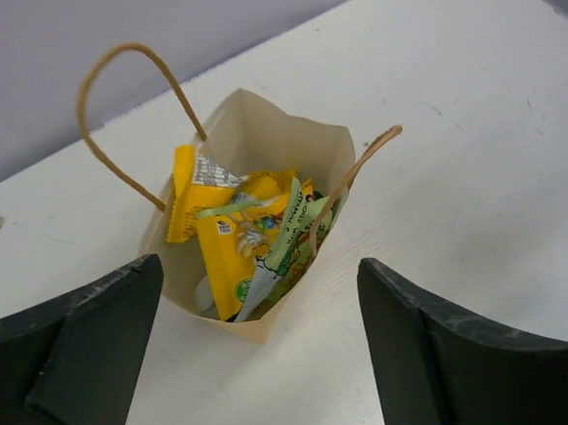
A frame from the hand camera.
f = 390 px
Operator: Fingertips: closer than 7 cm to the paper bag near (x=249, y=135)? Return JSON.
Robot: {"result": false}
